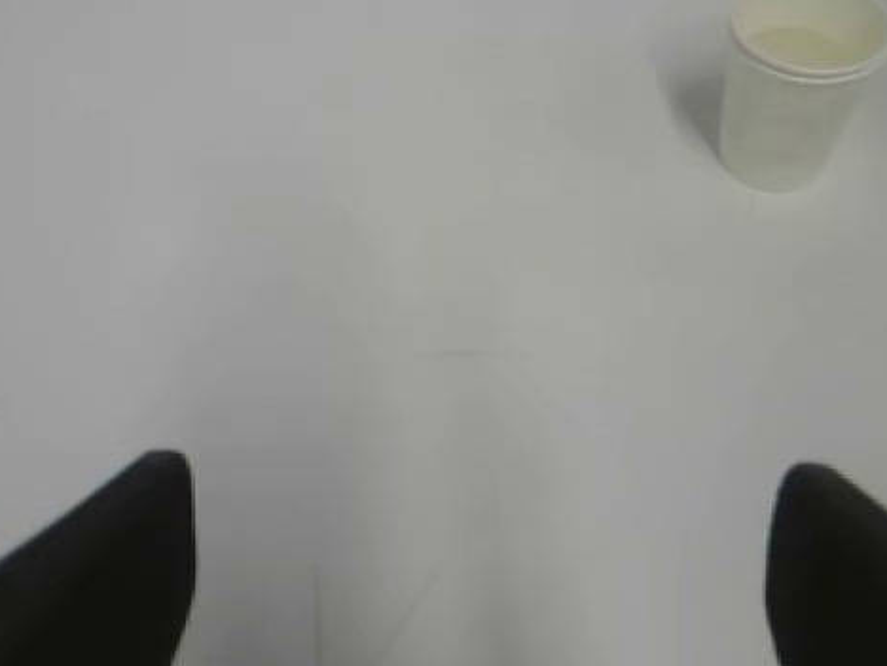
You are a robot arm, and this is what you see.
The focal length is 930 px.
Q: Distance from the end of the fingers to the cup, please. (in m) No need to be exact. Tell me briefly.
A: Around 0.38 meters to the cup.
